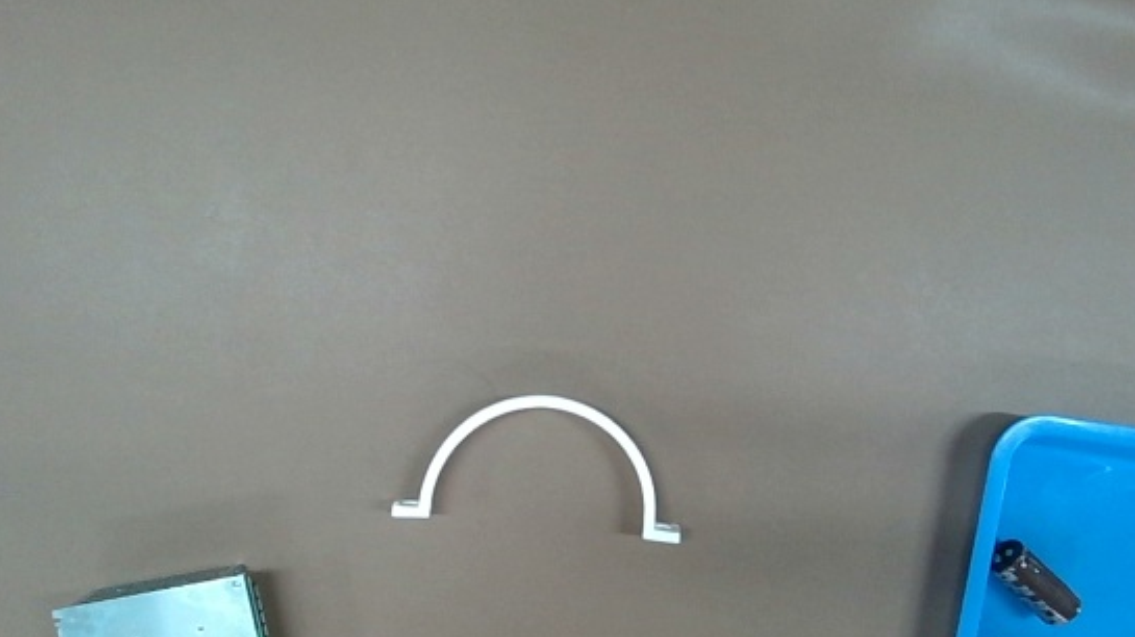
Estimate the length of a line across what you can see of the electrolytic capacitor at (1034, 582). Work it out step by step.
Actual size ≈ 6.8 cm
Edges: (997, 548), (1072, 618)
Size in the image = √((1072 - 997)² + (618 - 548)²) = 103 px
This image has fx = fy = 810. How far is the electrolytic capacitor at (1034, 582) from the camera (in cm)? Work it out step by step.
Distance from the camera = focal length · actual size / size in the image = 810 · 6.8 / 103 = 53.5 cm
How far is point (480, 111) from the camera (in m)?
0.555
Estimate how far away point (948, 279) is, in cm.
57.3
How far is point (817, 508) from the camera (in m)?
0.581
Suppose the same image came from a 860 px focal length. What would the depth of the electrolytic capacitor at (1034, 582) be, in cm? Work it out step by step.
Distance from the camera = focal length · actual size / size in the image = 860 · 6.8 / 103 = 56.8 cm
